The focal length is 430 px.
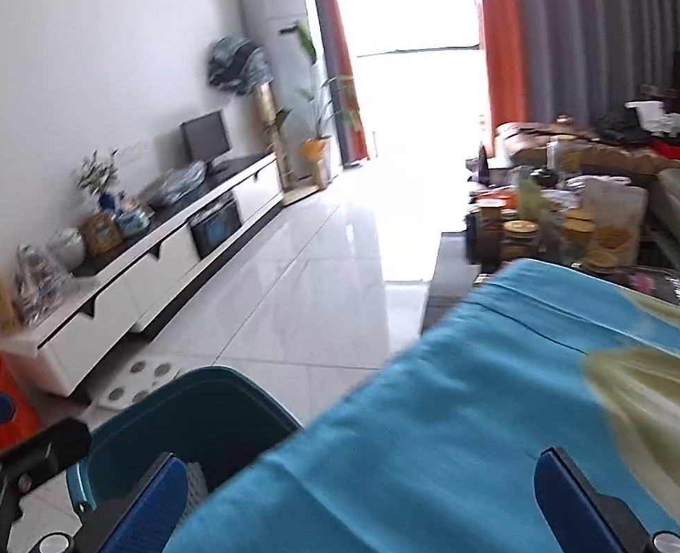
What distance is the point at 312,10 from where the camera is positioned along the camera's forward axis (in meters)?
3.094

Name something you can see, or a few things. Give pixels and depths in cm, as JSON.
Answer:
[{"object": "blue tablecloth", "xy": [424, 551], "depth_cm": 17.0}]

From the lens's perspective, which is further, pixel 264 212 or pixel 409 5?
pixel 409 5

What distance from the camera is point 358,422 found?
0.824 feet

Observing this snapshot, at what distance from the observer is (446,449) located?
22.4cm

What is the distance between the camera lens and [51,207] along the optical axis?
1.658 metres

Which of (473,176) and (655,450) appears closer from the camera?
(655,450)

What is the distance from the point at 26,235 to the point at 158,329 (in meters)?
0.784

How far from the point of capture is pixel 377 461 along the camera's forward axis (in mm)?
224

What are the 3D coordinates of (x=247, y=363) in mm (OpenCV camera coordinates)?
(-343, 317, 1539)

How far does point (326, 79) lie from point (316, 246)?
181.8 centimetres

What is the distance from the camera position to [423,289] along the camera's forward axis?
1831mm

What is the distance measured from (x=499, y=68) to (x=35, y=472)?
12.453 ft

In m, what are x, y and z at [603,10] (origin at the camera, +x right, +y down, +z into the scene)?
(2.095, -2.319, 2.550)

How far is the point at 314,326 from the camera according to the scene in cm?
169.2

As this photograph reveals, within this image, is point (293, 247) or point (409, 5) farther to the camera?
point (409, 5)

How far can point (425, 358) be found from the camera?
0.295m

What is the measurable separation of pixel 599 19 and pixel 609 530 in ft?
12.991
